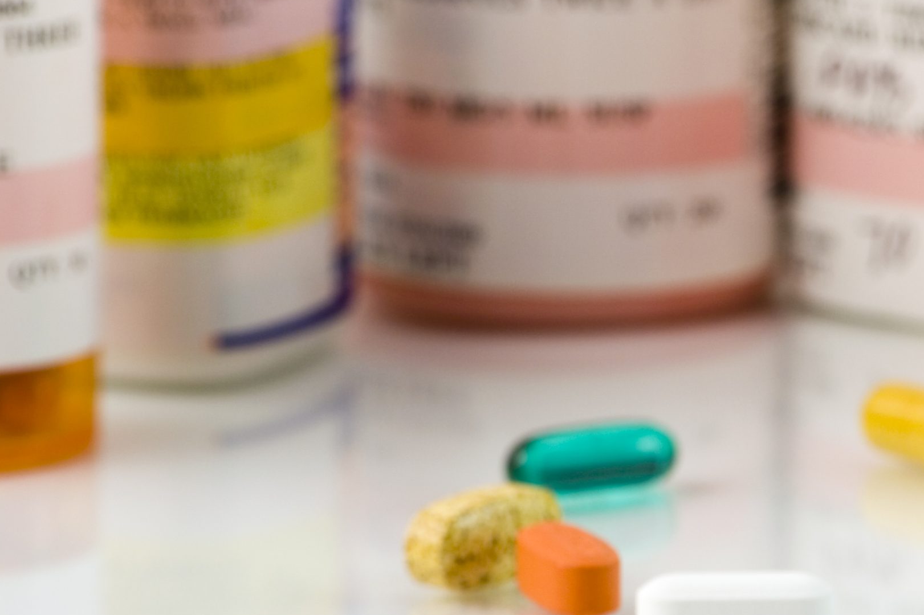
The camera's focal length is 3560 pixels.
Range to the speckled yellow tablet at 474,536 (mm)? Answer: 366 millimeters
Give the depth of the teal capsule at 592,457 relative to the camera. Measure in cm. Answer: 39.6 centimeters
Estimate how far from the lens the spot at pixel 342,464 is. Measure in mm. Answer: 414 millimeters
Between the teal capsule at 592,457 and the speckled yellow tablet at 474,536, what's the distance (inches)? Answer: 1.3 inches
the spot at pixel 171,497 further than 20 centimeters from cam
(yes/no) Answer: yes
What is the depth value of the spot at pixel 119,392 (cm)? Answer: 43.7 centimeters
